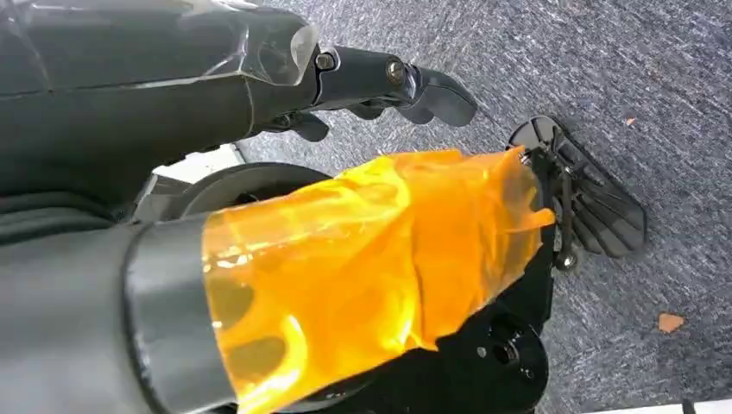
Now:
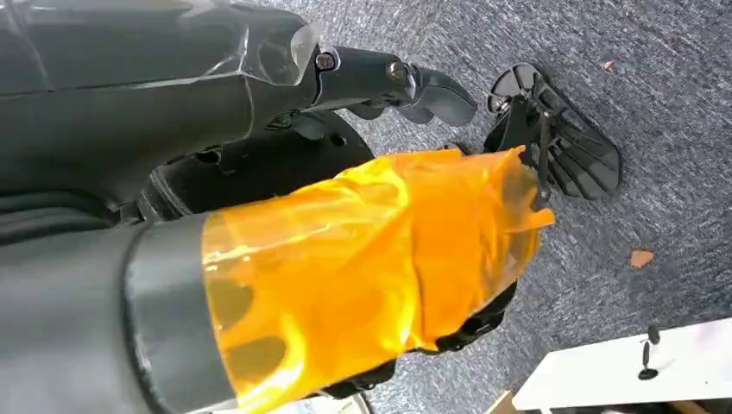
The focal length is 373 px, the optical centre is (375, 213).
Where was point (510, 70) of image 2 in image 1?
[529, 122]
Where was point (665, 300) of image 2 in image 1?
[699, 369]
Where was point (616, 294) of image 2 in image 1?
[643, 358]
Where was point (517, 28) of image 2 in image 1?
[536, 80]
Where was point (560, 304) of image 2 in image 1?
[581, 364]
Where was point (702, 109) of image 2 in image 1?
[730, 171]
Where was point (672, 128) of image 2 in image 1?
[700, 190]
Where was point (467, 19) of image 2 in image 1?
[484, 69]
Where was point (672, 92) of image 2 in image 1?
[698, 153]
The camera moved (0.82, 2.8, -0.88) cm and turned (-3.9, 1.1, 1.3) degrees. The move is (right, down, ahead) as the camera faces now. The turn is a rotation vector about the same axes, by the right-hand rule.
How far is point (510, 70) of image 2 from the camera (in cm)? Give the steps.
In image 1: (529, 122)
Lens distortion: small
Corrected for the turn = (529, 122) rotated by (3.9, -1.1, -1.3) degrees = (521, 92)
Parallax in y = 92 - 70 = 22 px
Pixels from centre = 92 - 213 = -121 px
Depth = (focal length × move down - pixels from centre × move ahead) / parallax = (373 × 2.8 - (-121) × (-0.88)) / 22 = (1044.4 - 106.48) / 22 = 937.92 / 22 = 42.6 cm
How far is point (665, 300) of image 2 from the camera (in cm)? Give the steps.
In image 1: (699, 369)
Lens distortion: small
Corrected for the turn = (699, 369) rotated by (3.9, -1.1, -1.3) degrees = (682, 331)
Parallax in y = 331 - 300 = 31 px
Pixels from centre = 331 - 213 = 118 px
Depth = (focal length × move down - pixels from centre × move ahead) / parallax = (373 × 2.8 - 118 × (-0.88)) / 31 = (1044.4 - (-103.84)) / 31 = 1148.24 / 31 = 37.0 cm
